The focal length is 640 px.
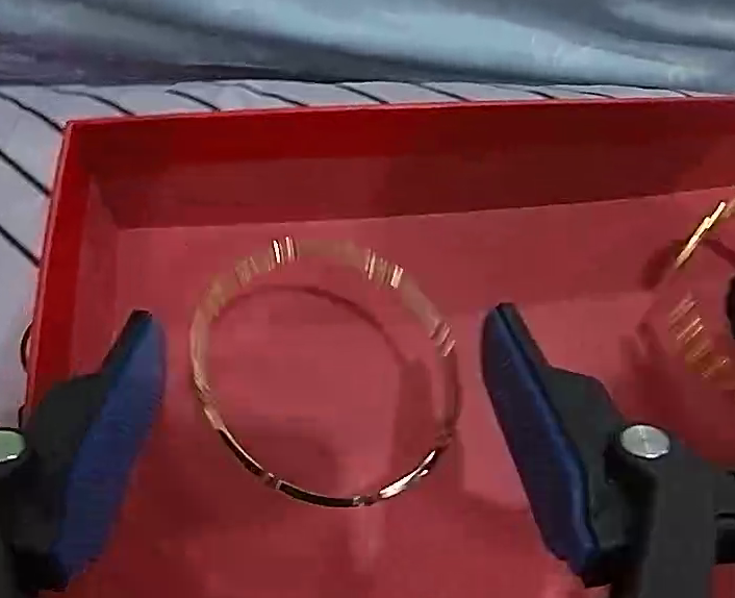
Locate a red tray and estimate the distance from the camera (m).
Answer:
[528, 125], 0.153 m

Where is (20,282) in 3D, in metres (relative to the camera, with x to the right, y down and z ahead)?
(-0.099, -0.001, 0.166)

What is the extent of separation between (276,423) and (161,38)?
19.6 cm

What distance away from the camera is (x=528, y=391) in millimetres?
96

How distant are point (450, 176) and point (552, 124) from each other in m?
0.031

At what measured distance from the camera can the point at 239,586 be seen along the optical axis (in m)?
0.141

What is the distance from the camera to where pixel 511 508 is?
0.155m

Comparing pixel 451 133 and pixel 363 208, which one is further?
pixel 363 208

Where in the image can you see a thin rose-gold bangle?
(216, 401)

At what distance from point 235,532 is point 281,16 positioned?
0.213 m

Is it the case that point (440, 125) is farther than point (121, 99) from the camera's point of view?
No

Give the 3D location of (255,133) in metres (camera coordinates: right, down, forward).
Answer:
(-0.026, -0.038, 0.143)

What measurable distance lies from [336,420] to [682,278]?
0.369 feet

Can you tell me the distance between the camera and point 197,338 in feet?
0.530

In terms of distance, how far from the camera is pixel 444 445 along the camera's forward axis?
0.160 metres

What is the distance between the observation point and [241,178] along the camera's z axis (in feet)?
0.512

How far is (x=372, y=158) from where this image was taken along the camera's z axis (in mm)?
156

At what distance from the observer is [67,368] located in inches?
4.87

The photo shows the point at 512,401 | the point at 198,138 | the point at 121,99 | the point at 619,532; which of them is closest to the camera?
the point at 619,532
